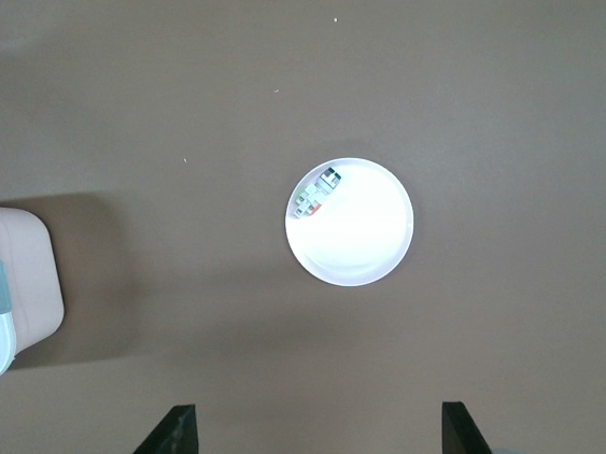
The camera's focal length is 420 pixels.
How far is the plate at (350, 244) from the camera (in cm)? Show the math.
True size: about 18.3 cm
Edges: (349, 158), (349, 285)
Size in pixels = 285 - 158 = 127 px
Distance = focal length * true size / size in pixels = 420 * 18.3 / 127 = 60.5 cm
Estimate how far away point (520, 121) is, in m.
0.596
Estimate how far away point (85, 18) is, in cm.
58.4
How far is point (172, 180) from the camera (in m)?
0.611
